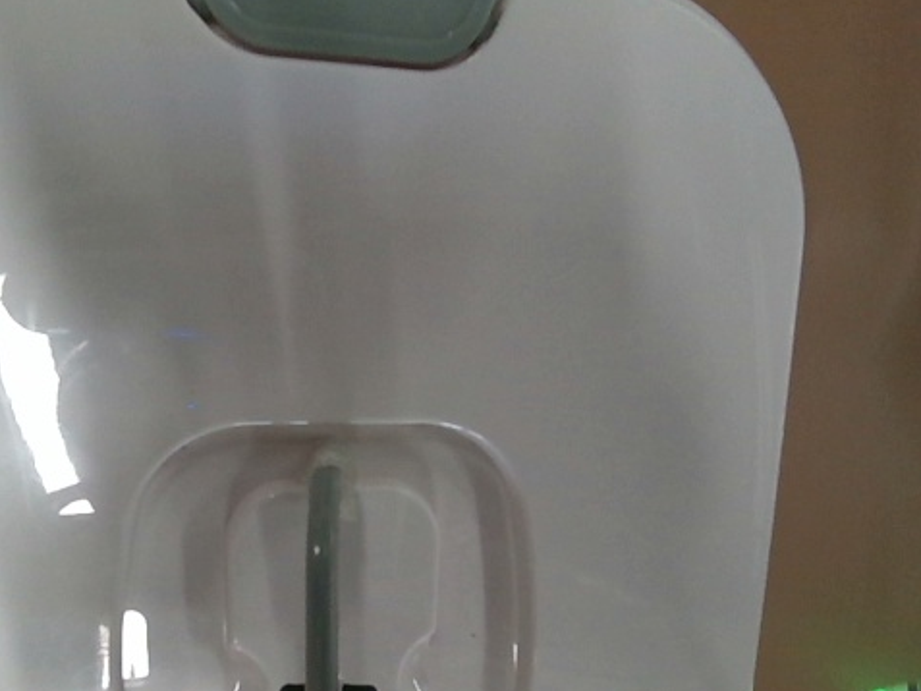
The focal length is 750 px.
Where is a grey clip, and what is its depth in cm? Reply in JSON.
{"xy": [336, 18], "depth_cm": 20.6}
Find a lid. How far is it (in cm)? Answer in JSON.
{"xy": [562, 267], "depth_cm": 23.8}
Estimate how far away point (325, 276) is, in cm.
22.2
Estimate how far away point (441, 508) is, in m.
0.243
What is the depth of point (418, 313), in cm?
23.0
